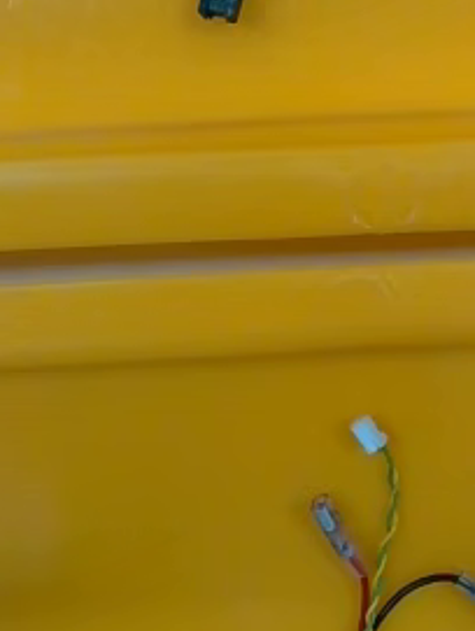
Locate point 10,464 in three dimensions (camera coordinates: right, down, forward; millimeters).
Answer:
(-58, 38, 235)

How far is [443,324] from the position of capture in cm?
15.7

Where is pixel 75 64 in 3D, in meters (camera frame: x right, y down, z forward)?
(-0.037, -0.057, 0.215)

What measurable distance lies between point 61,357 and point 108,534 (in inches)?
3.52

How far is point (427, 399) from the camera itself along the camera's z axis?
0.739 ft

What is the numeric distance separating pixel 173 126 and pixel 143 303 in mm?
69

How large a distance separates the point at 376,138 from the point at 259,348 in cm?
4.6

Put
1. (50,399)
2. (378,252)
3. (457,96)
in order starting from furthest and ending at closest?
(50,399)
(457,96)
(378,252)

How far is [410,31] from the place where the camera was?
8.20 inches

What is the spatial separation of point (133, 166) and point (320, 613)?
0.137 meters

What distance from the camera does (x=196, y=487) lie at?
0.766ft

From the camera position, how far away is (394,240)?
6.19 inches

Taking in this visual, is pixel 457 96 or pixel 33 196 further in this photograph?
pixel 457 96

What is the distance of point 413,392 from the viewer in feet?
0.738

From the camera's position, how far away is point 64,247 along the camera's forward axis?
162 mm

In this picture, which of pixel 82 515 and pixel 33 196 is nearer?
pixel 33 196

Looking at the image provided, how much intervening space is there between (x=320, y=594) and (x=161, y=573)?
0.138 ft

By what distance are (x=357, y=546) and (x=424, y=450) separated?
3.1 centimetres

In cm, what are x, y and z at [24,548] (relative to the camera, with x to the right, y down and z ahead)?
(-5.6, 6.1, 24.0)

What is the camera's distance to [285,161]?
155 millimetres

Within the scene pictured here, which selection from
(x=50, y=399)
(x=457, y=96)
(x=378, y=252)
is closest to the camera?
(x=378, y=252)

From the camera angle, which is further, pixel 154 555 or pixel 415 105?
pixel 154 555

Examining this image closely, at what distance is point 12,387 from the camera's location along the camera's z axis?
0.231m
